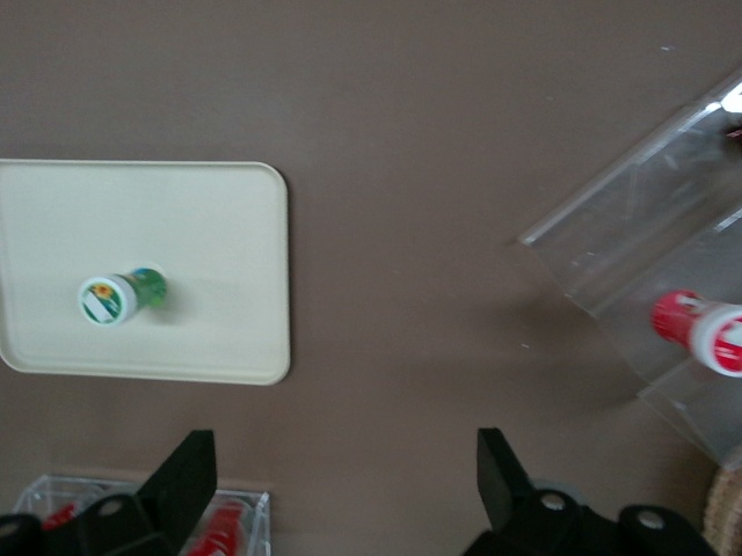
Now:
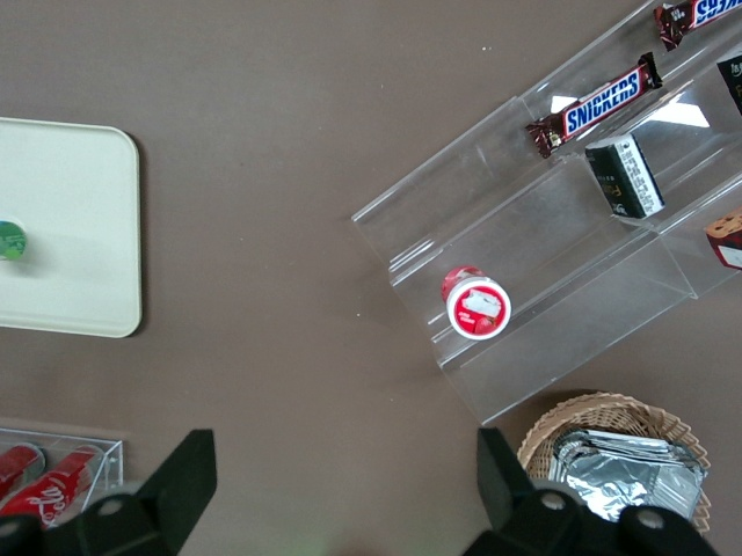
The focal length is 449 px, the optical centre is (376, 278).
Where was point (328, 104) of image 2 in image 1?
[491, 121]
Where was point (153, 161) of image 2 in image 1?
[300, 195]
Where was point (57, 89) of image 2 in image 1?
[198, 128]
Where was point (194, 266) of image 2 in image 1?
[345, 304]
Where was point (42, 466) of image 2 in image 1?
hidden
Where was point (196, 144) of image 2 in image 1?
[346, 173]
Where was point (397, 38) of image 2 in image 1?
[567, 44]
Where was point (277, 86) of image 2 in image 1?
[435, 105]
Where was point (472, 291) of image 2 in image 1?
[734, 322]
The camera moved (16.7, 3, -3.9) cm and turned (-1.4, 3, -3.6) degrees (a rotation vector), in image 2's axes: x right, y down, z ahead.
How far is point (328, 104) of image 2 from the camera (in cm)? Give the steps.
In image 1: (491, 121)
Lens distortion: small
Without the rotation = (491, 121) rotated by (1.4, -3, 3.6) degrees = (477, 117)
Parallax in x = 477 - 328 = 149 px
Pixels from centre = 477 - 376 = 101 px
Depth = (focal length * move right - pixels from centre * move ahead) / parallax = (449 * 16.7 - 101 * (-3.9)) / 149 = (7498.3 - (-393.9)) / 149 = 7892.2 / 149 = 53.0 cm
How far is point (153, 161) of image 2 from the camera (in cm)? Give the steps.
In image 1: (300, 195)
Lens distortion: small
Without the rotation = (300, 195) rotated by (1.4, -3, 3.6) degrees = (281, 177)
Parallax in x = 281 - 153 = 128 px
Pixels from centre = 281 - 376 = -95 px
Depth = (focal length * move right - pixels from centre * move ahead) / parallax = (449 * 16.7 - (-95) * (-3.9)) / 128 = (7498.3 - 370.5) / 128 = 7127.8 / 128 = 55.7 cm
